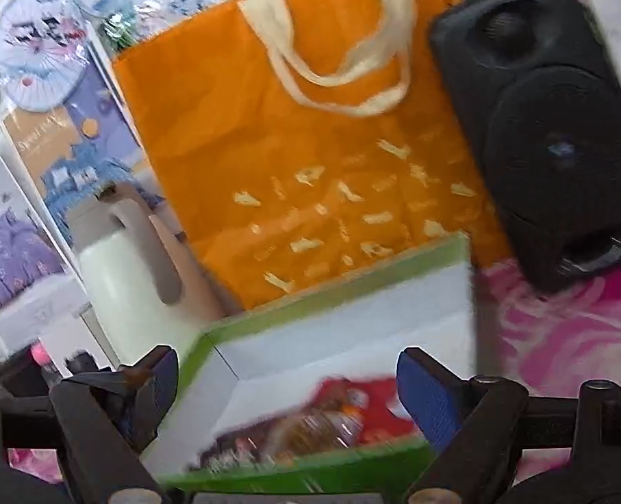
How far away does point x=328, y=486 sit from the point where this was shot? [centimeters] Depth: 26 cm.
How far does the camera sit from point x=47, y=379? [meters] It's about 0.67 m away.
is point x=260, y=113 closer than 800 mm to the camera yes
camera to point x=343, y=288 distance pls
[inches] Roughly 18 in.
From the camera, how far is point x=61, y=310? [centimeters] That's 68 cm.
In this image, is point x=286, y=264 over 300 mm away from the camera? yes
